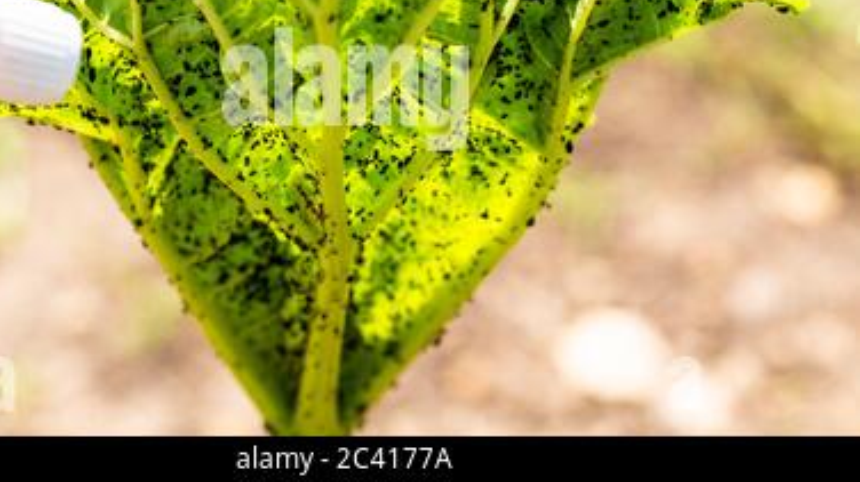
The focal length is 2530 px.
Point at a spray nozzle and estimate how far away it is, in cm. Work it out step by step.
Pixel: (28, 51)
Endpoints: (19, 101), (37, 1)
Size in the image = √((37 - 19)² + (101 - 1)²) = 102 px
Physical size ≈ 2.0 cm
Distance = focal length · physical size / size in the image = 2530 · 2.0 / 102 = 49.6 cm
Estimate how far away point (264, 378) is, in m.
0.598
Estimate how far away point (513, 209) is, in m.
0.574
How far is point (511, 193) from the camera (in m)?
0.571
